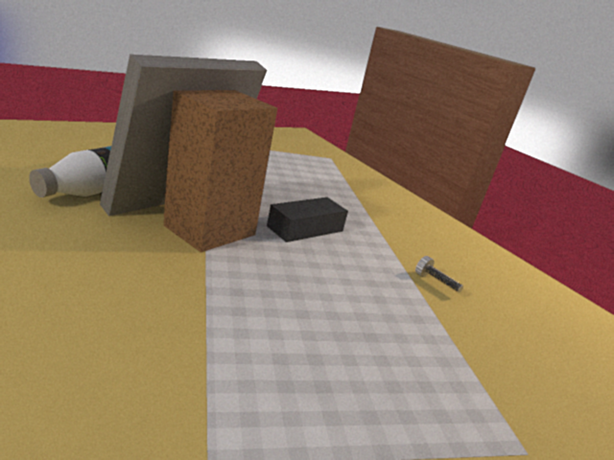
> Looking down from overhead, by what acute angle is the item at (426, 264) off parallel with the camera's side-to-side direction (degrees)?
roughly 49 deg
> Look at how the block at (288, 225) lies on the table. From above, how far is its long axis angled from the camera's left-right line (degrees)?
roughly 38 deg
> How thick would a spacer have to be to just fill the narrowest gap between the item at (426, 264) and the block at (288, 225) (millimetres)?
roughly 112mm
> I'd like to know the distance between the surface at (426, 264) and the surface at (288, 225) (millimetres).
roughly 163mm
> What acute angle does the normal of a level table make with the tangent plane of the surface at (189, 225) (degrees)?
roughly 0 deg
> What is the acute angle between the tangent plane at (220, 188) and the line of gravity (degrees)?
roughly 0 deg
